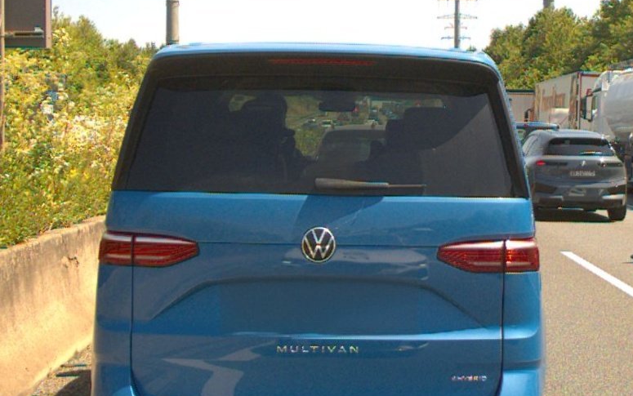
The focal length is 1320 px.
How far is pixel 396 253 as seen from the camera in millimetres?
4993

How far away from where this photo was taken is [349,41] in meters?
5.66

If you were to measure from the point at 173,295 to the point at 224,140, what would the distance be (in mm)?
583

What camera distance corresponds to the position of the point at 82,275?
388 inches

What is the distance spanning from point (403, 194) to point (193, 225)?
31.4 inches

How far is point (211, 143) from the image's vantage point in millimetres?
5128

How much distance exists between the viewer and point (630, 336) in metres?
10.2

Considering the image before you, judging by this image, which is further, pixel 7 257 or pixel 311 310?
pixel 7 257

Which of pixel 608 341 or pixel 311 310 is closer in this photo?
pixel 311 310

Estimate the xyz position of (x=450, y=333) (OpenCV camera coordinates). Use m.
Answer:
(0.51, 0.49, 5.02)

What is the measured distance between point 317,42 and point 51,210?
14.4 ft

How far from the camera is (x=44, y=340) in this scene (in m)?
8.58

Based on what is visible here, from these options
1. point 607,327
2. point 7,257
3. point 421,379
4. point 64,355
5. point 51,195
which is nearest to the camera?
point 421,379

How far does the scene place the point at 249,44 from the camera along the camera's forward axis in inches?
212

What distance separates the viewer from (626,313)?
1155 centimetres

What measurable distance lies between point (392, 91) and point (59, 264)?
4.70 meters

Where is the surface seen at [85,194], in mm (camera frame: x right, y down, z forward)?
(-1771, -25, 10268)

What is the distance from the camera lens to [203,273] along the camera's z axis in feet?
16.4

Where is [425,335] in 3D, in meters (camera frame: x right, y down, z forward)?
(0.41, 0.50, 5.01)

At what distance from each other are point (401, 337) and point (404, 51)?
103cm

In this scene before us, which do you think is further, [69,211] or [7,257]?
[69,211]

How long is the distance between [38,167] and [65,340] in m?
1.48

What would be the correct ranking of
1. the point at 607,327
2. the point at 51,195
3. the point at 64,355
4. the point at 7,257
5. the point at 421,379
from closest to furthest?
the point at 421,379, the point at 7,257, the point at 64,355, the point at 51,195, the point at 607,327
